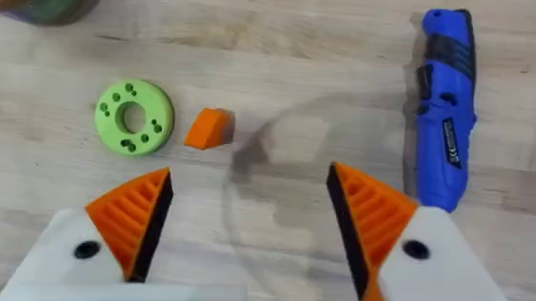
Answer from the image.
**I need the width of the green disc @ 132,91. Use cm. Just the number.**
9.1

